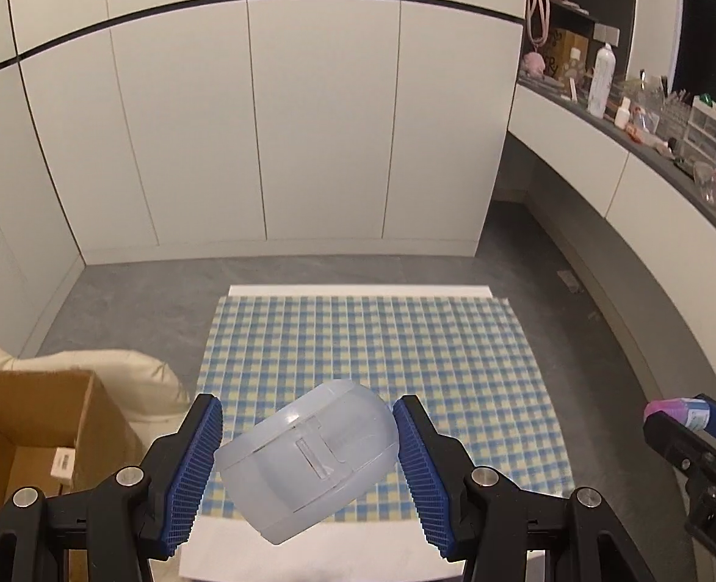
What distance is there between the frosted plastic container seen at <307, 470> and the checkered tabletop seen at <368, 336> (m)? roughly 0.561 m
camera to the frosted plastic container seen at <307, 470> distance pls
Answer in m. Its depth is about 0.105 m.
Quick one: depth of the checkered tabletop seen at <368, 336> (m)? Maybe 0.665 m.
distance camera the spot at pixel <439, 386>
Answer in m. It's 0.597 m away.
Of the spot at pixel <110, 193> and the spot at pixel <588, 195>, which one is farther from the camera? I'd go with the spot at pixel <110, 193>.
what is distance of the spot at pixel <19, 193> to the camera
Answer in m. Roughly 0.925 m from the viewpoint.
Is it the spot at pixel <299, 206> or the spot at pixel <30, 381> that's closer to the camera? The spot at pixel <30, 381> is in front.
